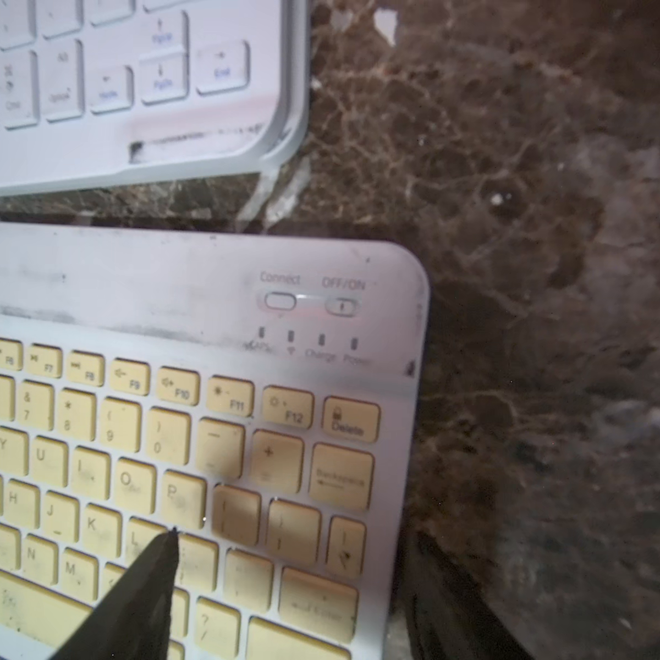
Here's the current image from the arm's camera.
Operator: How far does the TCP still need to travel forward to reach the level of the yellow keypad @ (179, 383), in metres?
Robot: 0.022
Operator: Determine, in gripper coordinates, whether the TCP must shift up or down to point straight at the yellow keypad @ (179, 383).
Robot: up
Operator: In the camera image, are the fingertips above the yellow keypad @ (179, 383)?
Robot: no
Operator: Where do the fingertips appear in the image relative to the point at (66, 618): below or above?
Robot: above
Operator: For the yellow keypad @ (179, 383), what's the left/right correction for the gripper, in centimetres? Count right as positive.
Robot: -3.0
